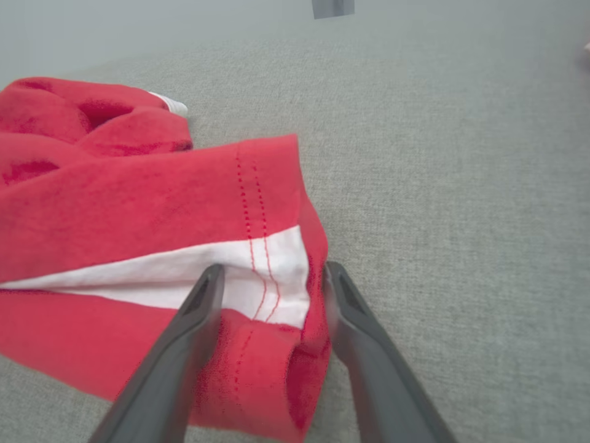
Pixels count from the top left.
### Depth to pixel (223, 409), please. I need it in meters. Round it. Reply in plain English.
Pixel (223, 409) is at a depth of 0.08 meters.

### So how far away from us is pixel (405, 31) in this picture? I need it in meters. Round it. Reply in plain English.
In this image, the depth of pixel (405, 31) is roughly 0.23 meters.

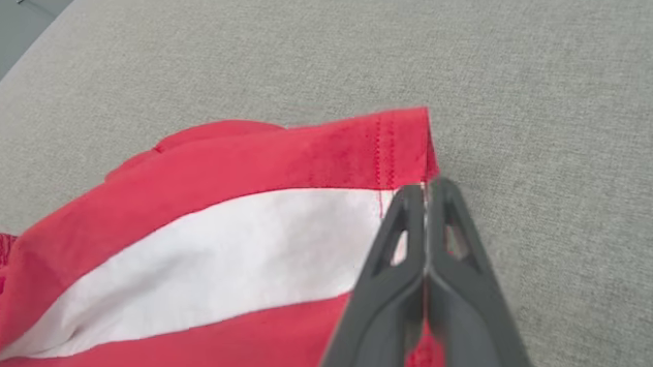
### Depth to the garment at (173, 276), please. I need it in meters. Round it. Reply in plain English.
The garment at (173, 276) is at a depth of 0.18 meters.

### So how far away from us is pixel (563, 114) in this picture? I need it in meters. Round it. Reply in plain English.
In this image, the depth of pixel (563, 114) is roughly 0.21 meters.

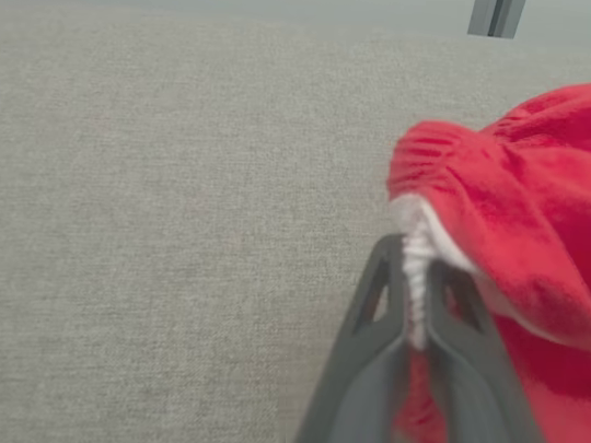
### Depth to pixel (265, 187), please. I need it in meters. Round it. Reply in plain English.
Pixel (265, 187) is at a depth of 0.23 meters.

### So how far away from us is pixel (322, 423) in this picture? I need it in meters. Round it. Reply in plain English.
In this image, the depth of pixel (322, 423) is roughly 0.07 meters.

